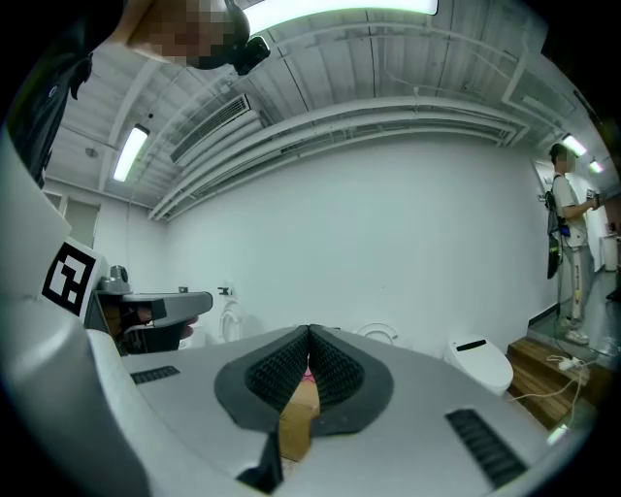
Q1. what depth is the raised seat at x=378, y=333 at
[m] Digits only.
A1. 0.920

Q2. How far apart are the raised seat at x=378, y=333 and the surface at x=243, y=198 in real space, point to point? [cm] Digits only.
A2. 208.8

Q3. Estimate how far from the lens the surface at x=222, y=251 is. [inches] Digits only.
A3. 68.9

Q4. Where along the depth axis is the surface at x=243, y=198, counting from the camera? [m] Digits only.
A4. 1.798

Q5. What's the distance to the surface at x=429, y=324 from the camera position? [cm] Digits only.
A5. 96.3

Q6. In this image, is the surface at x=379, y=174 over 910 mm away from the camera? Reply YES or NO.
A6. YES

